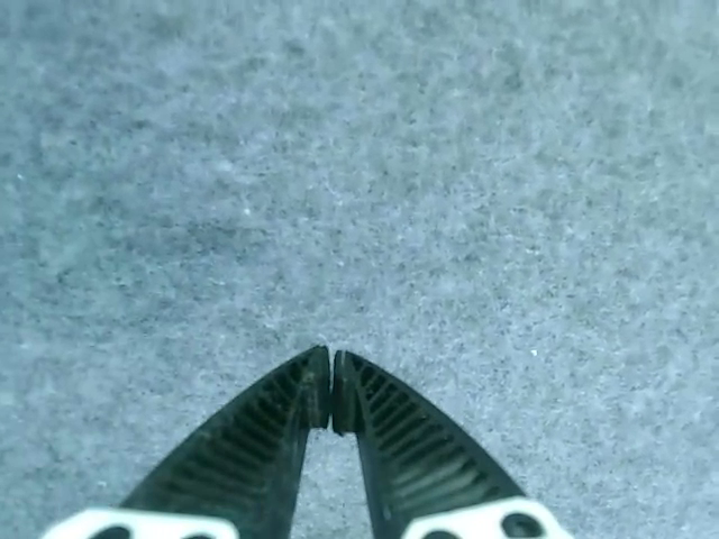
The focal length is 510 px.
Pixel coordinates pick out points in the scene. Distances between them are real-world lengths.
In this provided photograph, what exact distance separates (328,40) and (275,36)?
1.4 centimetres

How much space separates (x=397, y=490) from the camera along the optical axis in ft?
0.273

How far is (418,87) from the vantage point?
144 mm

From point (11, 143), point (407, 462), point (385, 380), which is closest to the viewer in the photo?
point (407, 462)

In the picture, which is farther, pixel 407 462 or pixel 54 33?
pixel 54 33

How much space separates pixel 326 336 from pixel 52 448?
85 millimetres

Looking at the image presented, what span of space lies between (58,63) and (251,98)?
50 millimetres

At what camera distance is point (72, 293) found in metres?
0.141

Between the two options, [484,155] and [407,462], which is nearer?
[407,462]

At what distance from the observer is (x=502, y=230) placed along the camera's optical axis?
15.2 cm

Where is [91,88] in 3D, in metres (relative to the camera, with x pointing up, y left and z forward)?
(0.048, 0.074, 0.134)

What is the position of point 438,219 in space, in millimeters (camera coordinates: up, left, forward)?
(15, -19, 149)

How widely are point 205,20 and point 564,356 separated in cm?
14.2

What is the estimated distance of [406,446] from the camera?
0.305ft

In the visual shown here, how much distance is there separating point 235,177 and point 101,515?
9.2cm

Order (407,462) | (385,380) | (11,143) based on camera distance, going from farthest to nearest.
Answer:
(11,143) → (385,380) → (407,462)

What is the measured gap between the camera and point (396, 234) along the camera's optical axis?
0.486 ft

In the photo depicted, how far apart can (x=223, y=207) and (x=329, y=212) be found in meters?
0.030

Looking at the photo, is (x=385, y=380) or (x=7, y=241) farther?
(x=7, y=241)

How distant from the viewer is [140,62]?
13.5cm

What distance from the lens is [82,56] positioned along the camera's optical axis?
0.435ft

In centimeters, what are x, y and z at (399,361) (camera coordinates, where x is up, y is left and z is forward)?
(-2.8, -0.8, 15.4)

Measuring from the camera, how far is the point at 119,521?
0.072m
